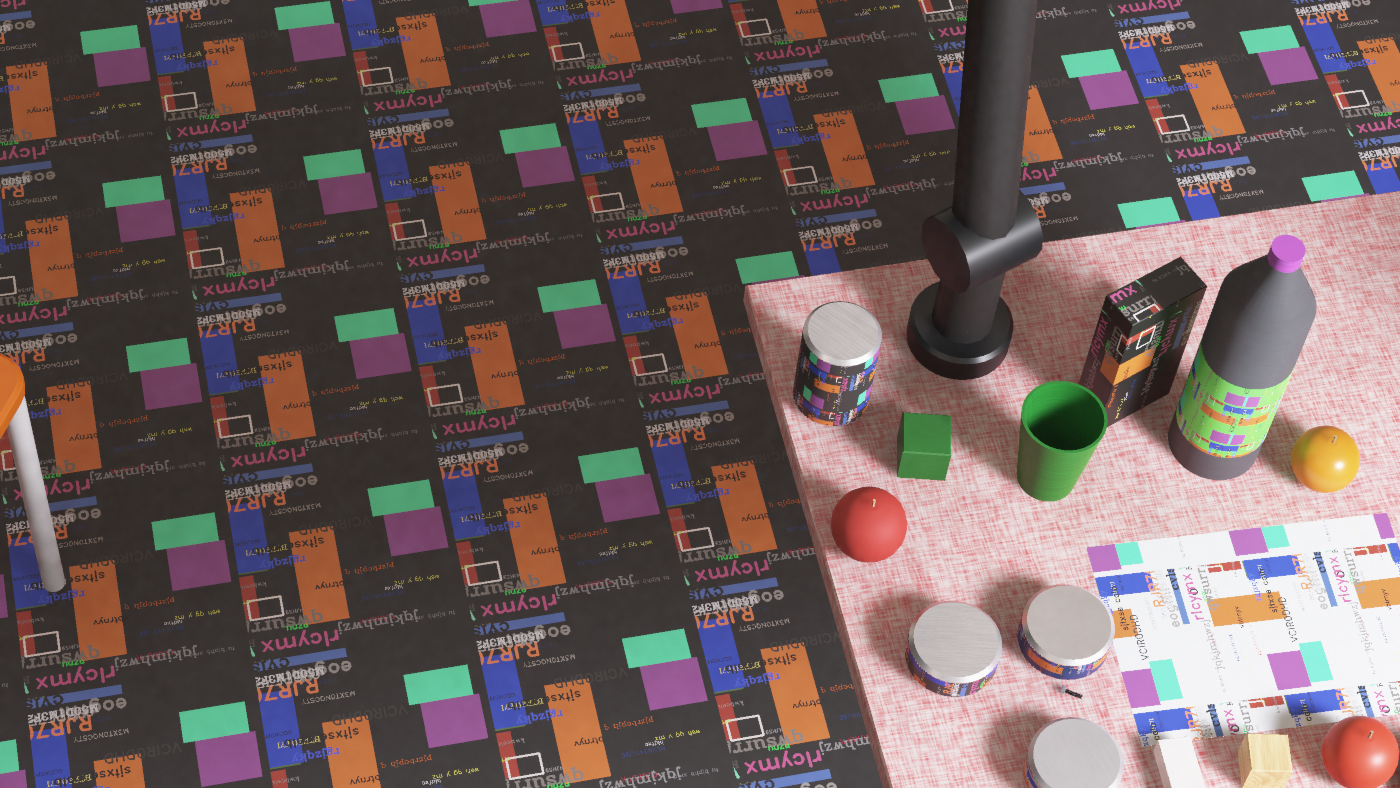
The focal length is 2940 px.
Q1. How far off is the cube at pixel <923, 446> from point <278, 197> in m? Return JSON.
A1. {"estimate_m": 1.58}

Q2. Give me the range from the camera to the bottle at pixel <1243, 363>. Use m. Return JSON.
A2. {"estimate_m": 2.65}

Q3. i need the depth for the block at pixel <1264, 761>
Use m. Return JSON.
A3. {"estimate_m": 2.60}

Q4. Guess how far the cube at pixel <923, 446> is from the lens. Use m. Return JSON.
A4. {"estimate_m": 2.75}

